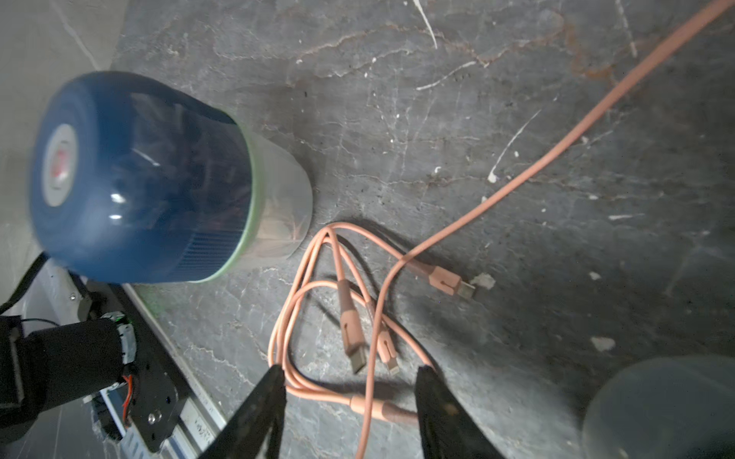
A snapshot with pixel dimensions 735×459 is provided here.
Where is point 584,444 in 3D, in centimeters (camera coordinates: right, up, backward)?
(10.2, -8.9, -11.4)

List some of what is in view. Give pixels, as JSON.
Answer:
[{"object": "coiled peach cable", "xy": [320, 284]}]

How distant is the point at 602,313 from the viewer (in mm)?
114

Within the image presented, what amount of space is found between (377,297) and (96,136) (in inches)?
5.58

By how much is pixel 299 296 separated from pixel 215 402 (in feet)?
0.427

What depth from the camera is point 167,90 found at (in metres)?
0.104

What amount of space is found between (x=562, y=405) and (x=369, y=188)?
0.139m

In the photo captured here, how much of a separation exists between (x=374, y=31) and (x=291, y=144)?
89mm

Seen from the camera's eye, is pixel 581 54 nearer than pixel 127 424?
Yes

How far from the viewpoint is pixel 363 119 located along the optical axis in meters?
0.168

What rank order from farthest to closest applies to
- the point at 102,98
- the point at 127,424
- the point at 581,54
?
the point at 127,424
the point at 581,54
the point at 102,98

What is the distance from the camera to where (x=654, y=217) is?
0.109 metres

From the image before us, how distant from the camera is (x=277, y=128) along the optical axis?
199 mm

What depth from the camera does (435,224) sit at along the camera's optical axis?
14.6 cm

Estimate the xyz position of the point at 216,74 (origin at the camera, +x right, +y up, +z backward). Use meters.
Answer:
(-0.124, 0.131, -0.233)

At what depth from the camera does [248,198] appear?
4.82 inches

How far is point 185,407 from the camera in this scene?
22.7 centimetres

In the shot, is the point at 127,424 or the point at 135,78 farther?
the point at 127,424
